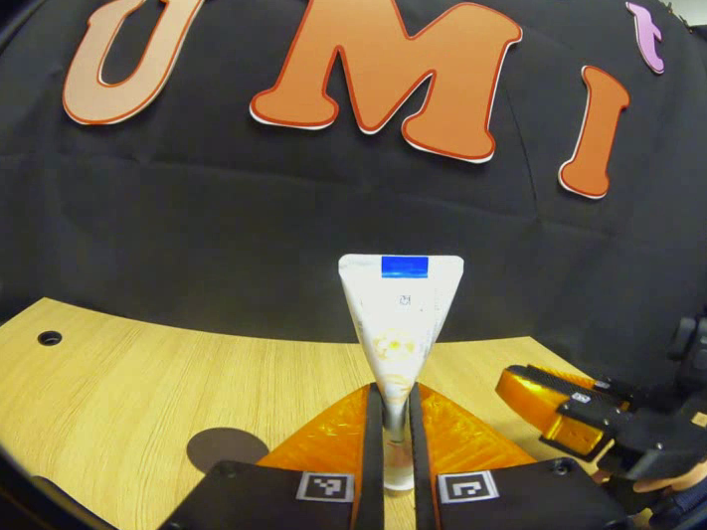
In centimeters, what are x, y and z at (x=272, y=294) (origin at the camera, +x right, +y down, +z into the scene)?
(-14.9, 6.3, 56.6)

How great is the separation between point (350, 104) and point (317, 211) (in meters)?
0.20

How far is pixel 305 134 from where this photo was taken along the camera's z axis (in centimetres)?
44.0

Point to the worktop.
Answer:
[106,390]

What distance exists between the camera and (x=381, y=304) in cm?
13.1

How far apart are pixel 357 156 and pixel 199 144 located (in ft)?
0.84

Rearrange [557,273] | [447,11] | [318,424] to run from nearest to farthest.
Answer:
1. [318,424]
2. [447,11]
3. [557,273]

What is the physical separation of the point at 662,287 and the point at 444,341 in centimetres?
72.4

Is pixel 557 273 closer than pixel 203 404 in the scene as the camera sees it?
No

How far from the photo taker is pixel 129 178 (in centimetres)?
41.2

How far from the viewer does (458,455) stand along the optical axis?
0.255 ft

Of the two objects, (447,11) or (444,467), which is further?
(447,11)

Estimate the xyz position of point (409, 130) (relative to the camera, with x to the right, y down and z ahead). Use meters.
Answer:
(0.083, -0.240, 0.450)

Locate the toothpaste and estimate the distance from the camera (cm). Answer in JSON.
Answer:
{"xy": [400, 320], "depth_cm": 12.7}

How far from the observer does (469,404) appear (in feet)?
1.51

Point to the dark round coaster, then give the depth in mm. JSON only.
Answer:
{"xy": [226, 447], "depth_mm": 320}

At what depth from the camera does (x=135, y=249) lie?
467 mm

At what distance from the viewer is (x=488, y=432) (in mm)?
90

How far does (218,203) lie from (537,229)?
0.61 meters

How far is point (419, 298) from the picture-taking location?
12.9 cm
